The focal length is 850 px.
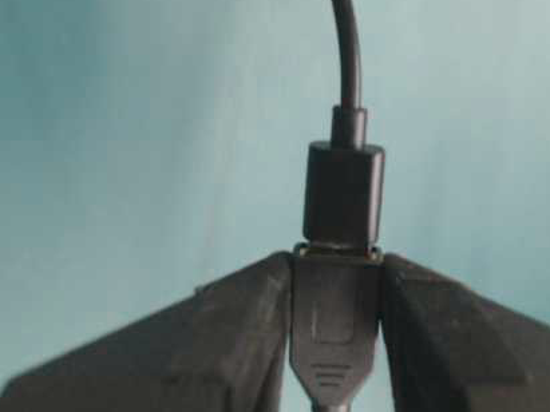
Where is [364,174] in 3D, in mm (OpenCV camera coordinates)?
(16, -6, 156)

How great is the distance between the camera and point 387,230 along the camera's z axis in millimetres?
326

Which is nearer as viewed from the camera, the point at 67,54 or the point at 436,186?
the point at 67,54

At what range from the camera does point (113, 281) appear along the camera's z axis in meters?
0.246

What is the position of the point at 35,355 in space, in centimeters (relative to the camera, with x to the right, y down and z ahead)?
(-6.5, 4.0, 23.1)

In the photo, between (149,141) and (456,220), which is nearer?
(149,141)

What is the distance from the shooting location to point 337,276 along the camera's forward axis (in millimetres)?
155

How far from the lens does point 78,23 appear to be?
237 millimetres

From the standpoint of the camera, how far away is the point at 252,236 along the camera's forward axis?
0.281m

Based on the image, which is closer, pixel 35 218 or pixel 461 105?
pixel 35 218

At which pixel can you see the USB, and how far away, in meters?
[341, 191], 0.156 meters

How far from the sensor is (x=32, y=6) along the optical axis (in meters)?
0.228

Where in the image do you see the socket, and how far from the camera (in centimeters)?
(336,335), 15.7 centimeters

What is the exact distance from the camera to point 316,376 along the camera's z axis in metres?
0.159

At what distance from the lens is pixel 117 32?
0.245 meters

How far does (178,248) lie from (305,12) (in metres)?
0.095

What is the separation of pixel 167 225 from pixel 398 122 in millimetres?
113

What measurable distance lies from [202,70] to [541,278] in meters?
0.218

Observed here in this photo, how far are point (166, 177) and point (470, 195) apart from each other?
0.156 meters
